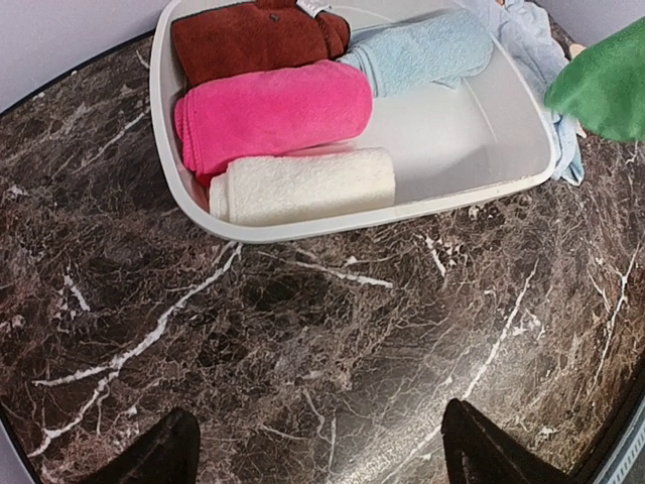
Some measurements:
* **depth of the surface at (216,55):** 25.8 cm.
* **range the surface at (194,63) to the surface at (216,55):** 2.0 cm.
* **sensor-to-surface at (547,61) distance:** 36.6 cm.
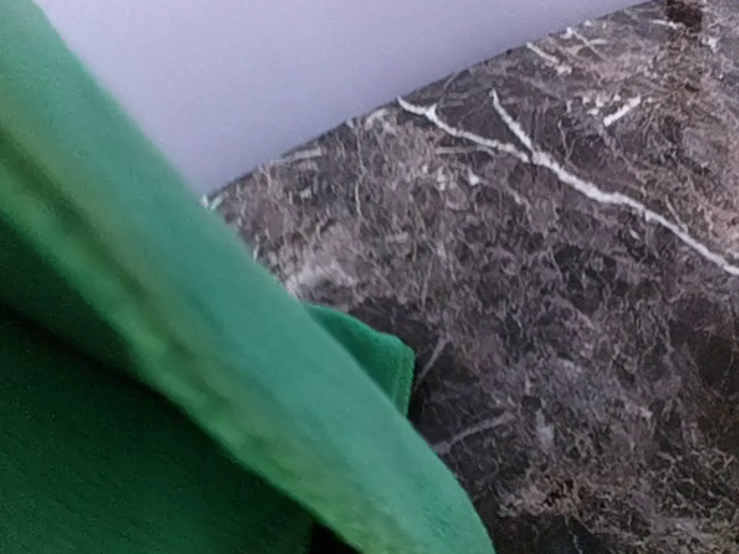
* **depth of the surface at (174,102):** 35.0 cm.
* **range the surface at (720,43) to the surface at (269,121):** 36.4 cm.
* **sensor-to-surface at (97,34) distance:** 29.8 cm.
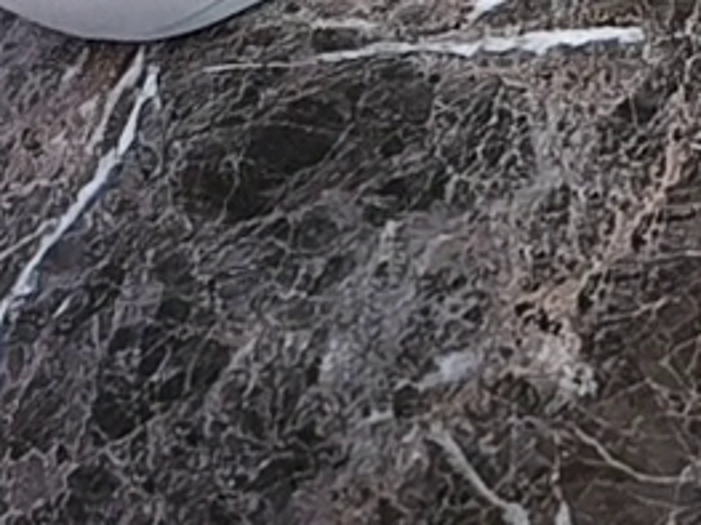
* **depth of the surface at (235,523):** 20.7 cm.
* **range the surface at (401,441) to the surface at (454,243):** 4.8 cm.
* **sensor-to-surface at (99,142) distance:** 24.9 cm.
